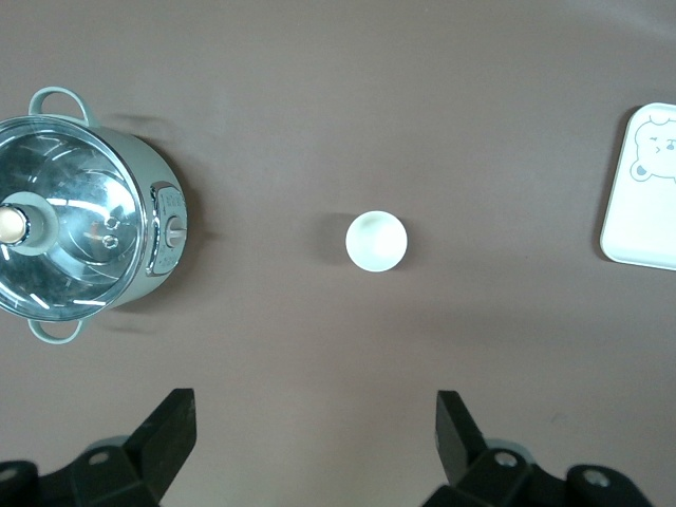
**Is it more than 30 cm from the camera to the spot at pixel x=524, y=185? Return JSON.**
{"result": true}

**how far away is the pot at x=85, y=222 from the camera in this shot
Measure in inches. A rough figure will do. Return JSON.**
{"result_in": 21}

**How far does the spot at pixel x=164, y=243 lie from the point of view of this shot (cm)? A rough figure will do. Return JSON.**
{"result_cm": 51}

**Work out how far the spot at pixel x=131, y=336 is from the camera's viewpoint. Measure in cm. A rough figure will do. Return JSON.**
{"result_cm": 63}

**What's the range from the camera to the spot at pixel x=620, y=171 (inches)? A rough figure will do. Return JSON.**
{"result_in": 22}

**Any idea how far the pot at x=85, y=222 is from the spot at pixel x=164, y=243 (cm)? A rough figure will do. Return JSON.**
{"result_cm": 12}

